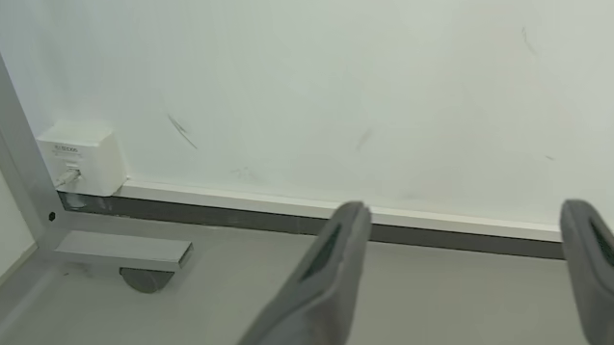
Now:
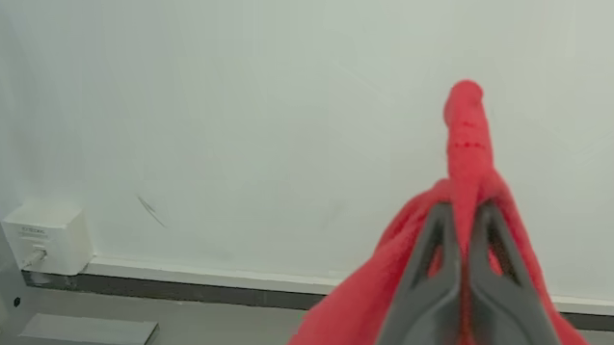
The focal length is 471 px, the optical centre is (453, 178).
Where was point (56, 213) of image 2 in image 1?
[88, 132]
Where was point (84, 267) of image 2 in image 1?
[118, 189]
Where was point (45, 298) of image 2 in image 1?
[81, 220]
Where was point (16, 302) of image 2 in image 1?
[51, 216]
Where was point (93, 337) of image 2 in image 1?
[129, 253]
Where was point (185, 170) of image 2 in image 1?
[215, 87]
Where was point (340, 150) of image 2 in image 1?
[374, 67]
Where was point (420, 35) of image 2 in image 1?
out of view
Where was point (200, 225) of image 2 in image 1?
[231, 147]
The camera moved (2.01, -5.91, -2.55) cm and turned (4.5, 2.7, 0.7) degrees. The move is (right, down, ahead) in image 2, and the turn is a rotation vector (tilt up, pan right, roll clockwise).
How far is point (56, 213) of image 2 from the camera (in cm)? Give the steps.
Same point in image 1: (88, 132)
Lens distortion: too large to triangulate
Depth ~ 66.3 cm
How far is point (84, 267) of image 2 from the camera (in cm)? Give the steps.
Same point in image 1: (118, 189)
Lens distortion: too large to triangulate
Depth ~ 70.3 cm
